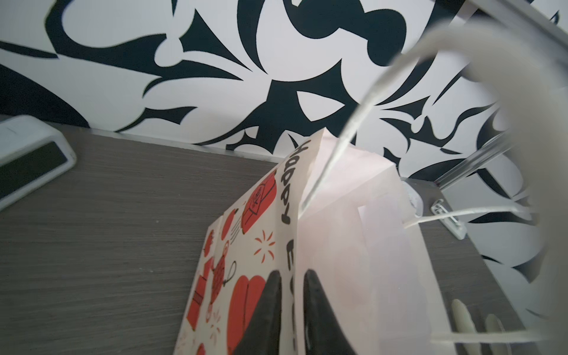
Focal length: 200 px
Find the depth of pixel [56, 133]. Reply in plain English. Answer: That's 28.5 centimeters.
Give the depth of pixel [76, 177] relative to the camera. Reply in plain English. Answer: The camera is 32.1 centimeters from pixel [76, 177].
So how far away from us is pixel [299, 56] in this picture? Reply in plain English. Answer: It's 35.7 centimeters away.
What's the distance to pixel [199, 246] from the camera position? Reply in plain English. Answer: 33.0 centimeters, roughly.
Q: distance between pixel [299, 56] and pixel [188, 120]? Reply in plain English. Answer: Best guess: 25.8 centimeters.
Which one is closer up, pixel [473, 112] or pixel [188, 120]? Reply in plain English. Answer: The closer one is pixel [188, 120].
